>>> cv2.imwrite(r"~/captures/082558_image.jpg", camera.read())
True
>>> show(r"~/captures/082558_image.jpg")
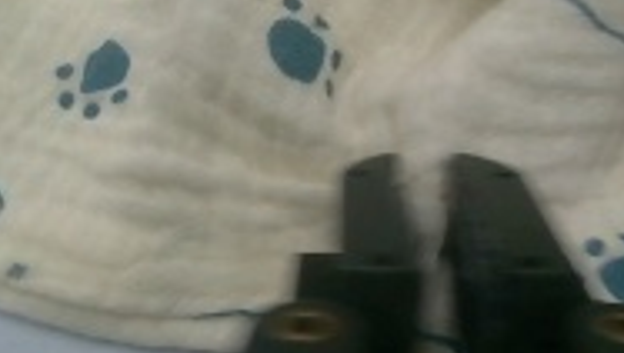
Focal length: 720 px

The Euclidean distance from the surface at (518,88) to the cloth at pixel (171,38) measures 6.2 centimeters.
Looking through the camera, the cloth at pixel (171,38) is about 13.0 centimeters away.
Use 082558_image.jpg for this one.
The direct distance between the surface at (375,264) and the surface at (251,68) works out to 5.6 centimeters.
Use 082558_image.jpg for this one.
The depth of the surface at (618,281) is 11.0 centimeters.
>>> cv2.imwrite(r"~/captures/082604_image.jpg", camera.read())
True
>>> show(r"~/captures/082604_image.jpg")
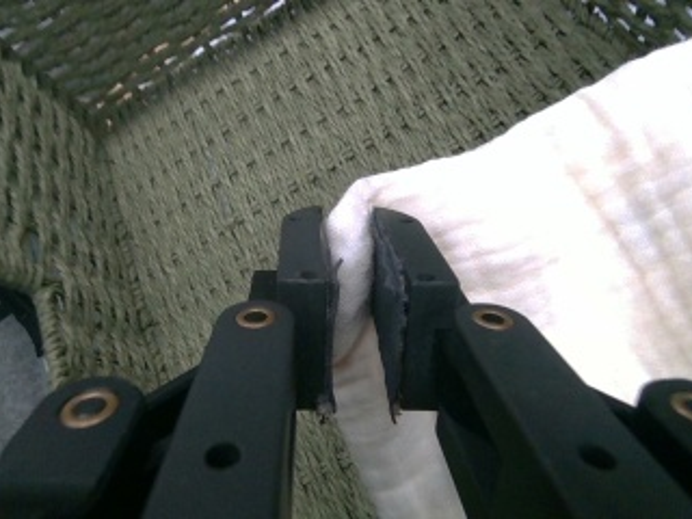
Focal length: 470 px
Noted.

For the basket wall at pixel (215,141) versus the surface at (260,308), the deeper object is the basket wall at pixel (215,141).
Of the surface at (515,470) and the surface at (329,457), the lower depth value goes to the surface at (515,470).
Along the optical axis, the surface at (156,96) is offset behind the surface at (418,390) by 18.3 centimeters.
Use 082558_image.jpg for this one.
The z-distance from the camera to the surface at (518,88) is 12.8 centimeters.
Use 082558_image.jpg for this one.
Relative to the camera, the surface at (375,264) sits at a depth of 8.4 centimeters.
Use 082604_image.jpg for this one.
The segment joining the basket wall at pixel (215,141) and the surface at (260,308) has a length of 19.1 centimeters.
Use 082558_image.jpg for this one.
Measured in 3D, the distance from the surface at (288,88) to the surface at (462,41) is 3.4 centimeters.
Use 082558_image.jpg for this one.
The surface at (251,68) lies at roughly 12.9 centimeters from the camera.
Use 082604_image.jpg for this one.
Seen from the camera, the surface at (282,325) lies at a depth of 7.4 centimeters.
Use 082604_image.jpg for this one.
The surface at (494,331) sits 7.3 centimeters from the camera.
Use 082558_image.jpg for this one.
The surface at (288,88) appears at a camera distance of 13.0 centimeters.
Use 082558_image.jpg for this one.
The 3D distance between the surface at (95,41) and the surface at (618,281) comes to 9.8 centimeters.
